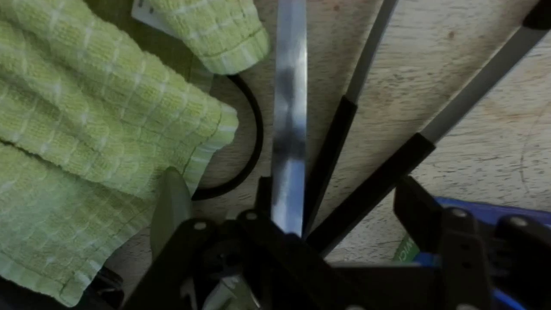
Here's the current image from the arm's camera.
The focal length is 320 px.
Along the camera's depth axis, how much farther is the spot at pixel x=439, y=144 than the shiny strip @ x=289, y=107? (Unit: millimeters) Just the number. 51
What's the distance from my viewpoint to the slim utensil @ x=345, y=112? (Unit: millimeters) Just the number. 176
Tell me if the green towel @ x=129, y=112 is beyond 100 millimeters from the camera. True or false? true
